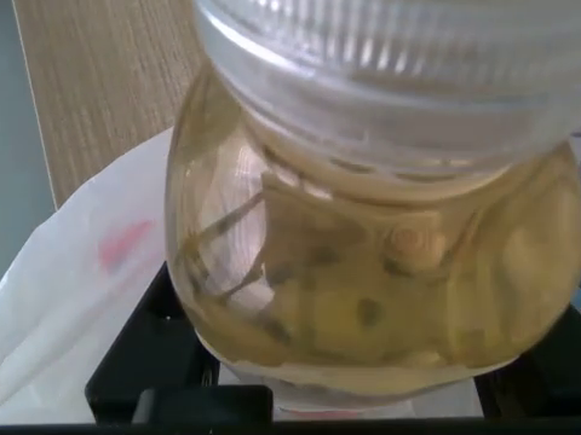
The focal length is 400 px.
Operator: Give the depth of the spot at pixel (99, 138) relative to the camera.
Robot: The spot at pixel (99, 138) sits about 23 cm away.
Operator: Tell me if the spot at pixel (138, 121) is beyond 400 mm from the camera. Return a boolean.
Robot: false
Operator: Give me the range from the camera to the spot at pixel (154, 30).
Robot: Somewhere near 25 cm.
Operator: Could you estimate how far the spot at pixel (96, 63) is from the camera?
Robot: 25 cm or so.
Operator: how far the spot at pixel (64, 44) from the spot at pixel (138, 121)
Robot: Roughly 8 cm.
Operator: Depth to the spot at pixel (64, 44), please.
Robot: I'd say 25 cm.
